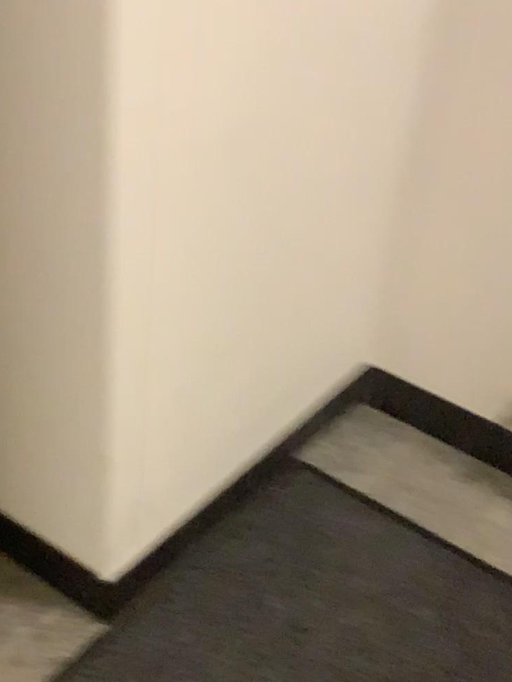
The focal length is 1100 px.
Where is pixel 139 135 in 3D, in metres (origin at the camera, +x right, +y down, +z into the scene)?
(-0.14, -0.24, 1.29)

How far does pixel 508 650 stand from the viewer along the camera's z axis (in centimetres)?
172

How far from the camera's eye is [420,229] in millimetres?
1961

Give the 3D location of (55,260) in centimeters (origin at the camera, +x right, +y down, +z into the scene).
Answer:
(-25, -10, 137)

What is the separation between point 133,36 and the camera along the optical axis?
121cm

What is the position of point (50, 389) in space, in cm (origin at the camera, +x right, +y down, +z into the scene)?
(-29, 7, 151)

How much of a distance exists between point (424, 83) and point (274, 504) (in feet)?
2.49

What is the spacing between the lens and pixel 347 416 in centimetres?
216

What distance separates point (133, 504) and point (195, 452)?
6.0 inches

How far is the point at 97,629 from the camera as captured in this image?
1.69 metres

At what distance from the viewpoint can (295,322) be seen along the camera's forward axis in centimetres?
185

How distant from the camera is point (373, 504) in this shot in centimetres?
197

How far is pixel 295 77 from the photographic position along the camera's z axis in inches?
60.1

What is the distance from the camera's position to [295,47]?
149cm
